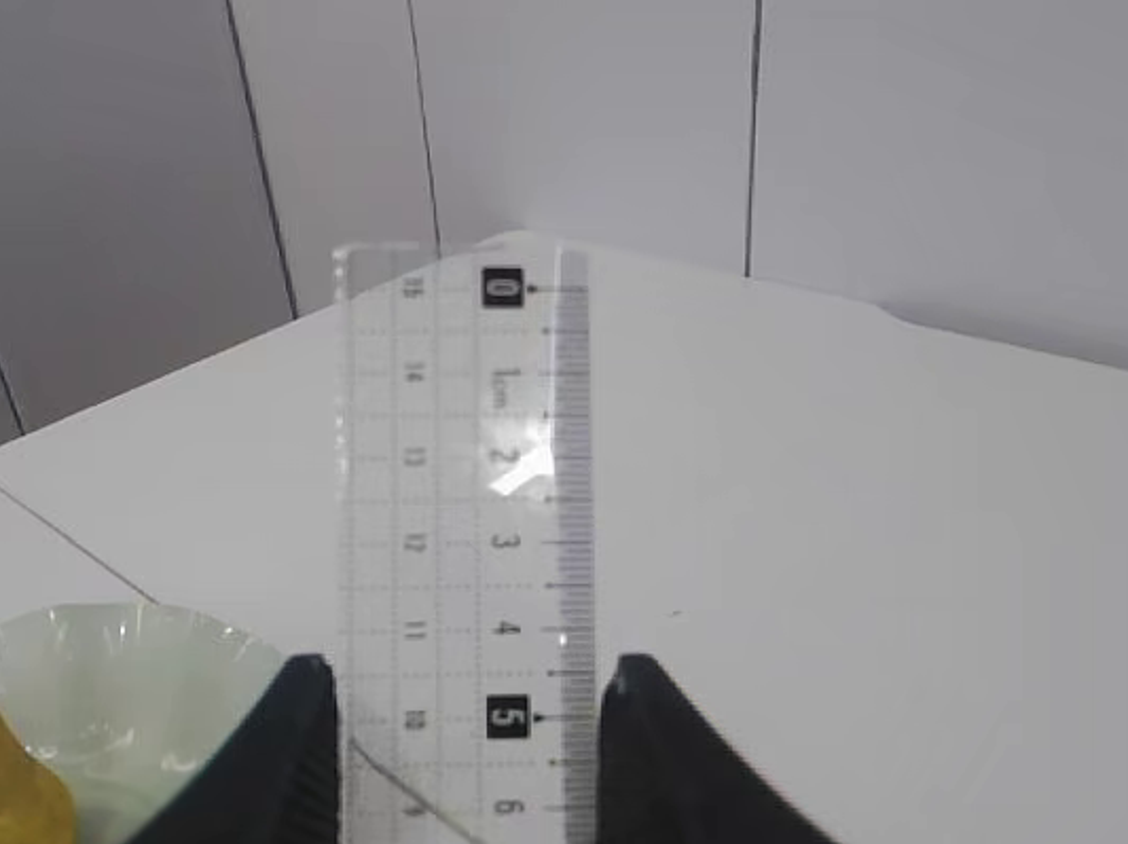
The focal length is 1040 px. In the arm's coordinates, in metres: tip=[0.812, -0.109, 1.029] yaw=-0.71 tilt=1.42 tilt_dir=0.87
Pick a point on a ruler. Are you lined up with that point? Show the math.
Ruler: pixel (468, 614)
Spot straight below the gripper: (463, 684)
Gap right in the image ≈ 0.002 m
Gap up in the image ≈ 0.006 m
Image right, in the arm's axes = (cos(yaw), sin(yaw)) = (cos(-0.71), sin(-0.71)) = (0.758, -0.652)
Image up, in the arm's axes = (-sin(yaw), cos(yaw)) = (0.652, 0.758)
Move = gap right × image right + gap up × image up = 0.002 × (0.758, -0.652) + 0.006 × (0.652, 0.758) = (0.005, 0.003) m
Target = tip + move = (0.812, -0.109) + (0.005, 0.003) = (0.817, -0.106) m
Distance to move = √(0.005² + 0.003²) = 0.006 m
Lined up (within 0.02 m)? 0.006 < 0.02, so yes
